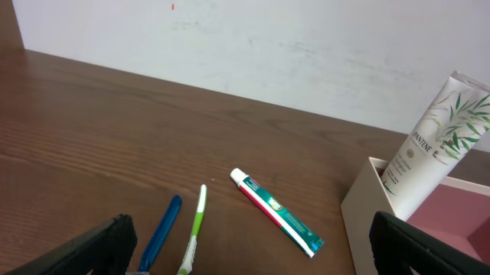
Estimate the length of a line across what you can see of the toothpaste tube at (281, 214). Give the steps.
Real size ~ 14.4 cm
Endpoints: (234, 169), (317, 249)
Apparent size = sqrt((317 - 234)**2 + (249 - 169)**2) = 115 px
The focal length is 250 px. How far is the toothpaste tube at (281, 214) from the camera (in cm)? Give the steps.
Distance = focal length * real size / apparent size = 250 * 14.4 / 115 = 31.3 cm
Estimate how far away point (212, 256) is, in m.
0.256
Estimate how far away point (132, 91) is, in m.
0.523
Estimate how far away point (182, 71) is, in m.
0.592
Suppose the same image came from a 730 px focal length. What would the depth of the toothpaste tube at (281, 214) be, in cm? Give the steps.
Distance = focal length * real size / apparent size = 730 * 14.4 / 115 = 91.4 cm
